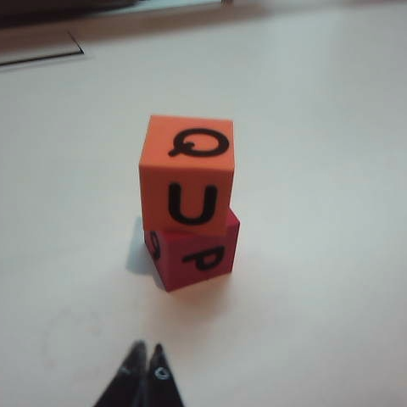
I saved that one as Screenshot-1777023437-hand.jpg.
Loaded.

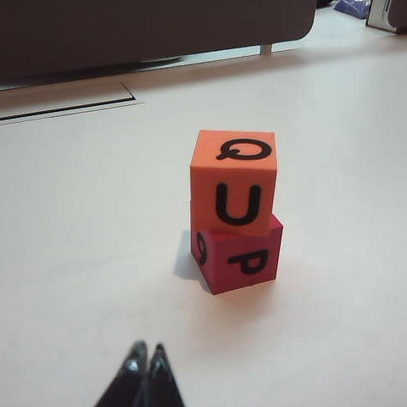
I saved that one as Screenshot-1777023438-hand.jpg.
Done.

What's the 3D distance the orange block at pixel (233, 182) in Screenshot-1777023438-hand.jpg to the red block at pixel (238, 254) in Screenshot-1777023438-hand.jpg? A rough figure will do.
6 centimeters.

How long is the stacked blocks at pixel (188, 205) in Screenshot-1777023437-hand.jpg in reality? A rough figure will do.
11 centimeters.

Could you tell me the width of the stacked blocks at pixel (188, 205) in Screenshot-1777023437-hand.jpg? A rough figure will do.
5 centimeters.

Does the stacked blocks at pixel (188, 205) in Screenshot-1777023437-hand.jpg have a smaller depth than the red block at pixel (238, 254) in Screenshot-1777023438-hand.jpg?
Yes.

